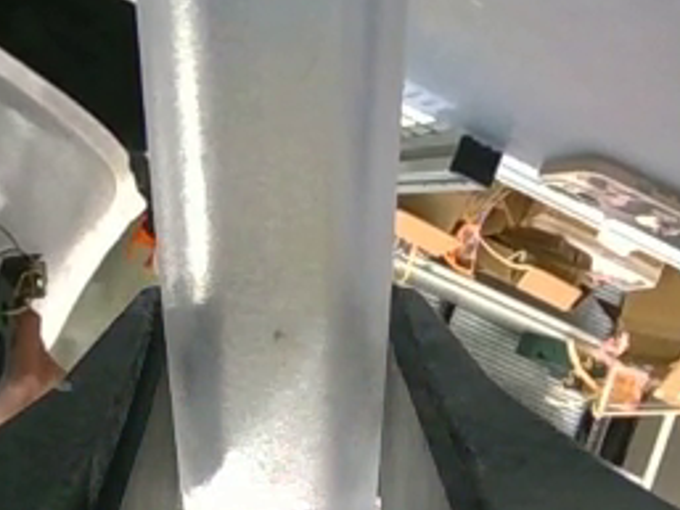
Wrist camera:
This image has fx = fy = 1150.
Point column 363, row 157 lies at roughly 10.6 centimetres from the camera.
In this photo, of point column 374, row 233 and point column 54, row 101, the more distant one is point column 54, row 101.
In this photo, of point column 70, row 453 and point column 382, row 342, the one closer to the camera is point column 70, row 453.
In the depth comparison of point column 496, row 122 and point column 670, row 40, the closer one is point column 670, row 40.
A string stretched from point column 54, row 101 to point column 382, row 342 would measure 79.5 centimetres.
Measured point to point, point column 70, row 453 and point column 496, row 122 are 59.4 centimetres apart.
